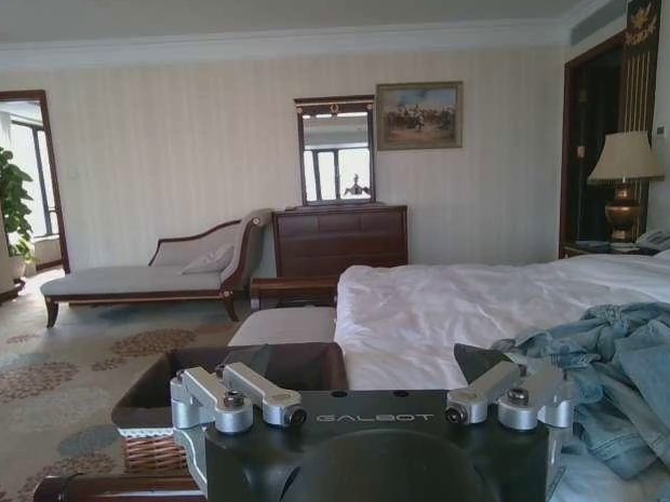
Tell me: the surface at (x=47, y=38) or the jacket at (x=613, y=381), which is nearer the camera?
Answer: the jacket at (x=613, y=381)
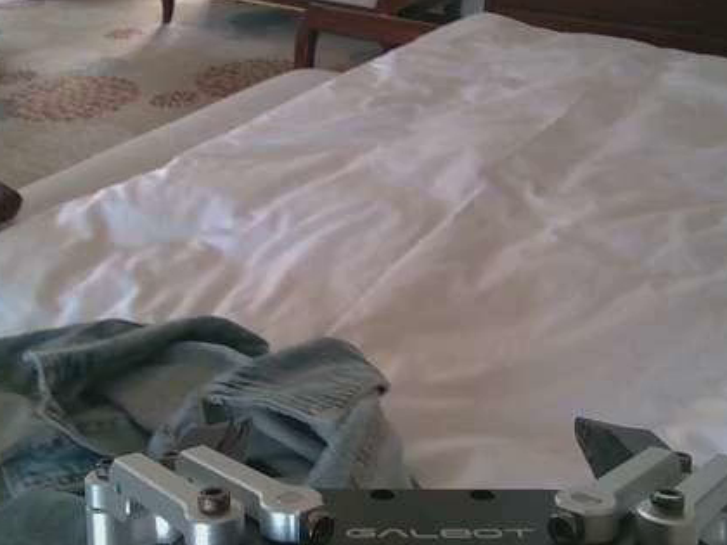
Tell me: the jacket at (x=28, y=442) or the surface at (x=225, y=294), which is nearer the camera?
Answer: the jacket at (x=28, y=442)
